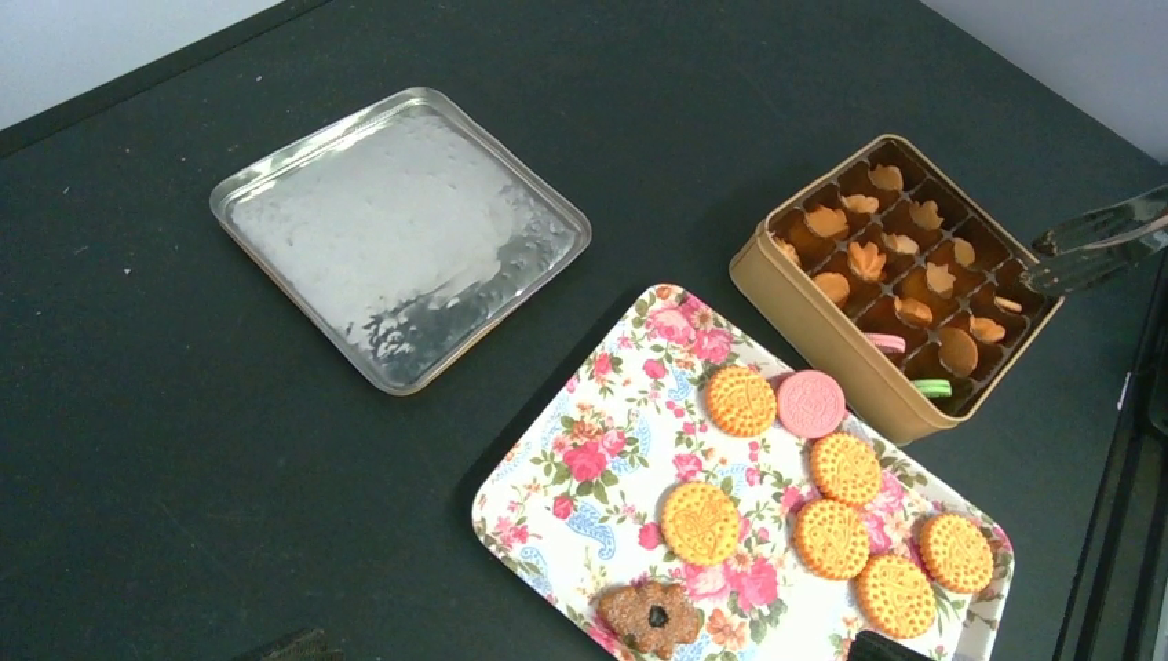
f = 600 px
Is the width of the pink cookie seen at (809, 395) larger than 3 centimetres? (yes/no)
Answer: Yes
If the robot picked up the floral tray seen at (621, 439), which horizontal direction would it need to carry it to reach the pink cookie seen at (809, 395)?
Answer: Right
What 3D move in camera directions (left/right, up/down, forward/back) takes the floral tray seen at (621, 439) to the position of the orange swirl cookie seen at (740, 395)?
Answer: 7.8 centimetres to the right, 2.5 centimetres up, 2.0 centimetres forward
